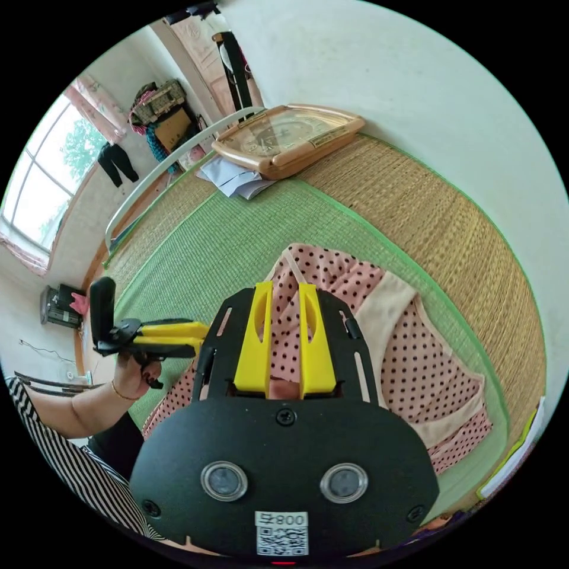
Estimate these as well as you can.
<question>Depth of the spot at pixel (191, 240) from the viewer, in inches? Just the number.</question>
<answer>13.5</answer>
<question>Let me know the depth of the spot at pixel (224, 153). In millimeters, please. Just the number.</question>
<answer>327</answer>
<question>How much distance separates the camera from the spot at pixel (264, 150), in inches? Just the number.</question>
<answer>12.7</answer>
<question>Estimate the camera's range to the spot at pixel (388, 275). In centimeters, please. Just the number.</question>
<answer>20.3</answer>
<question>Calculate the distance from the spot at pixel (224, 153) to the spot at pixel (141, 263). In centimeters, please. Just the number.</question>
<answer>38.4</answer>
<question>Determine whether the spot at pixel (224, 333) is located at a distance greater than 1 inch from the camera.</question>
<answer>Yes.</answer>
